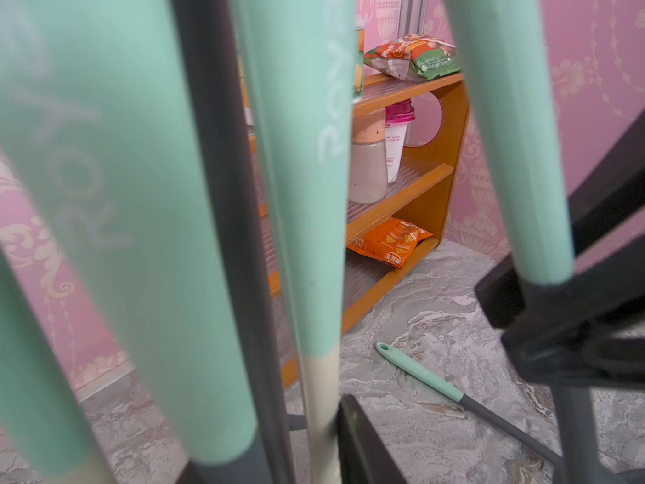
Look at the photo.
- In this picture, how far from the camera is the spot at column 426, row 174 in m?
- 0.507 m from the camera.
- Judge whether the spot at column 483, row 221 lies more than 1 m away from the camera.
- No.
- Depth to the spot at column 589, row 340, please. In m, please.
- Around 0.069 m.
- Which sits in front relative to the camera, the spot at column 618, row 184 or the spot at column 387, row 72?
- The spot at column 618, row 184 is in front.
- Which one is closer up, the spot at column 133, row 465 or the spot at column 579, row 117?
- That would be the spot at column 133, row 465.
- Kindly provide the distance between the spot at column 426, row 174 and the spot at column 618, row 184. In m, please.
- It's about 0.453 m.
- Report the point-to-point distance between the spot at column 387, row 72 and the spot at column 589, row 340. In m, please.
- Looks like 0.449 m.
